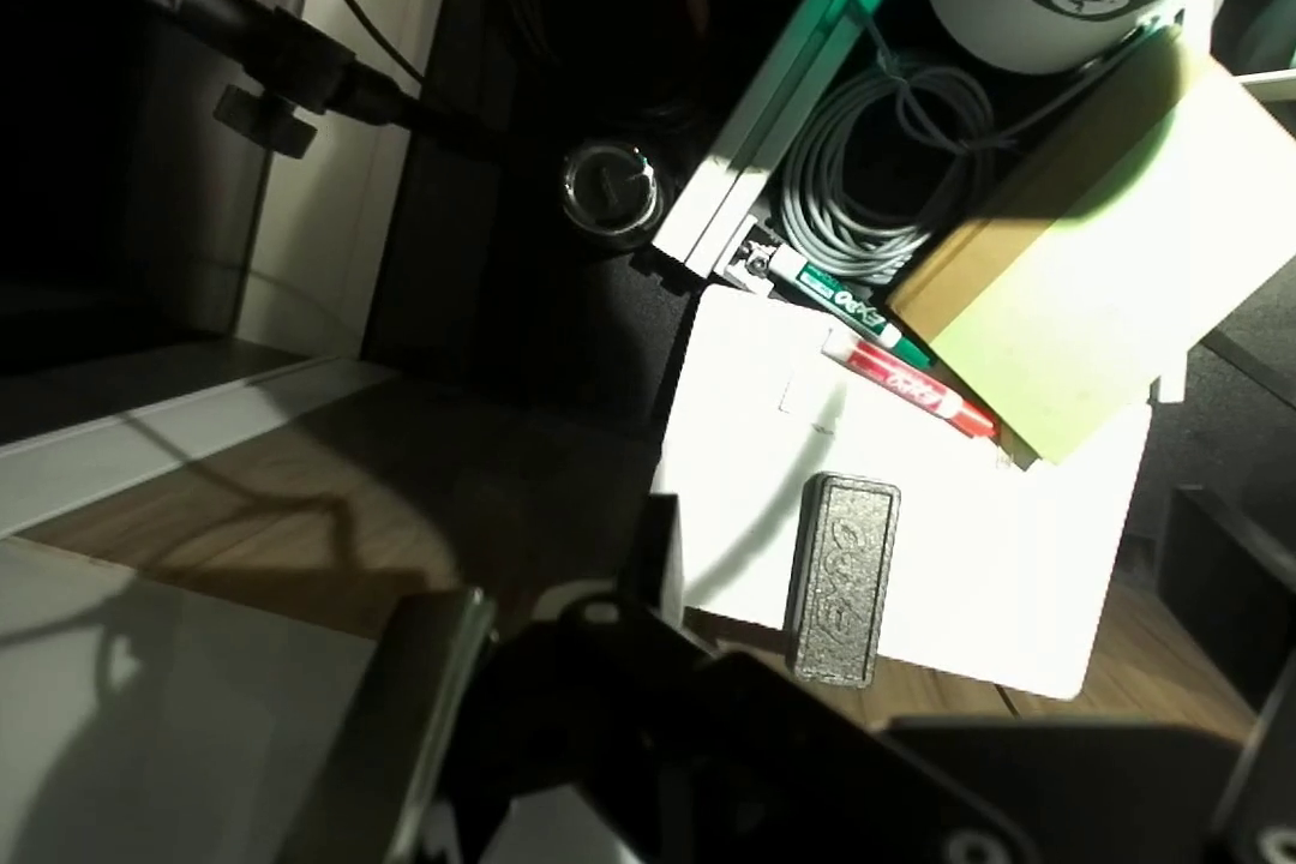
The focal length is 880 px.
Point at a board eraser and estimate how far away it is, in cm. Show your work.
Position in the image: (844, 583)
Endpoints: (824, 683), (854, 476)
Apparent size = √((854 - 824)² + (683 - 476)²) = 209 px
True size ≈ 13.3 cm
Depth = focal length × true size / apparent size = 880 × 13.3 / 209 = 56.0 cm
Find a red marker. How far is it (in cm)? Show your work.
Position in the image: (910, 383)
Endpoints: (828, 337), (995, 434)
Apparent size = √((995 - 828)² + (434 - 337)²) = 193 px
True size ≈ 12.3 cm
Depth = focal length × true size / apparent size = 880 × 12.3 / 193 = 56.1 cm
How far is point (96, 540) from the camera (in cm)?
75.5
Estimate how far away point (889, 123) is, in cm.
55.5
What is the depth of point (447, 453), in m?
1.205
